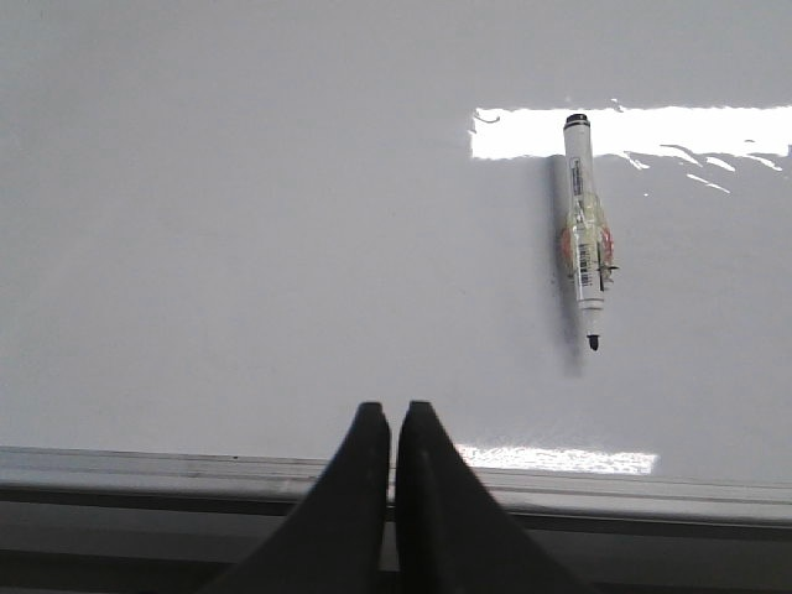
- Estimate the distance between the fingertips and the marker located at (585, 234). Reply in plain English.
- Distance from the fingertips to the marker located at (585, 234): 24.8 centimeters.
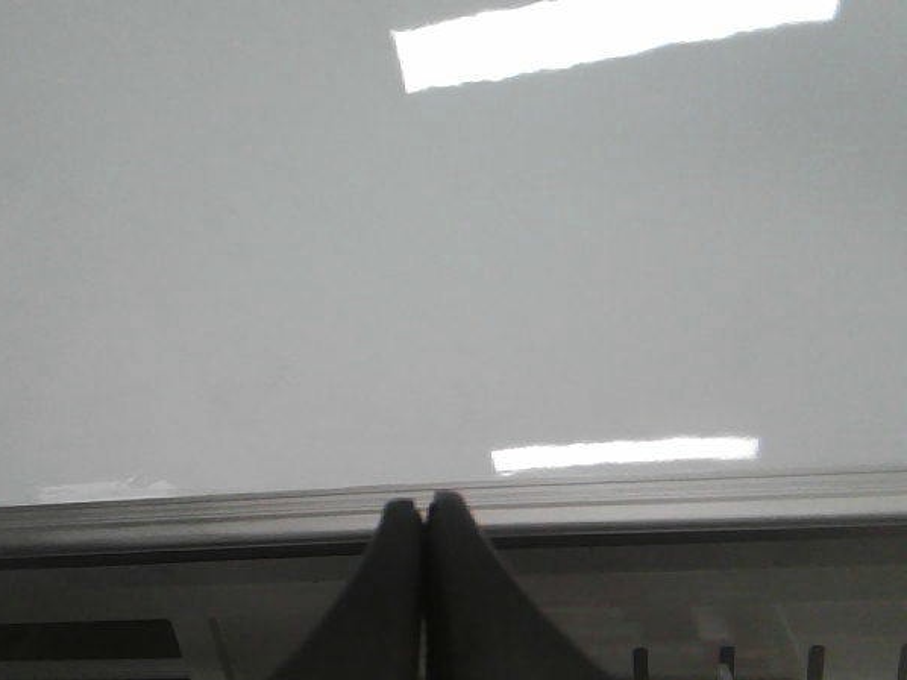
- Estimate the distance between the fingertips and the rail located at (665, 503). Reply in plain English.
- Distance from the fingertips to the rail located at (665, 503): 18.9 centimeters.
